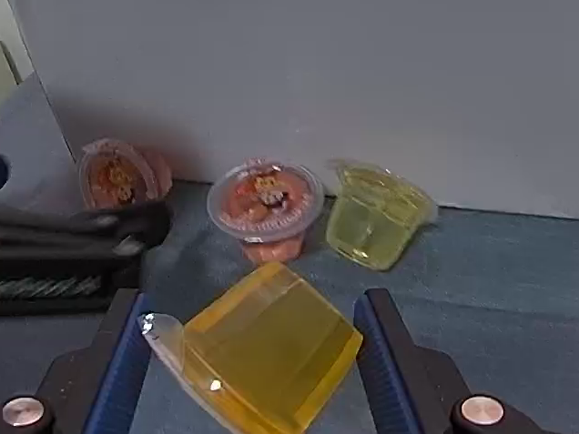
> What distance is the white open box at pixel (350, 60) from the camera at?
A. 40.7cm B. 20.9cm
B. 20.9cm
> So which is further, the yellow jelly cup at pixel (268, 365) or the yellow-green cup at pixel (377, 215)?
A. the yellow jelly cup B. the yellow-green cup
B. the yellow-green cup
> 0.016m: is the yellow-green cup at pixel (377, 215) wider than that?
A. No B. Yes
B. Yes
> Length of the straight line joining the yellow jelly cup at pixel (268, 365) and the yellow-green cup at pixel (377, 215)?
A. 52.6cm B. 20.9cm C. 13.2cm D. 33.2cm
C. 13.2cm
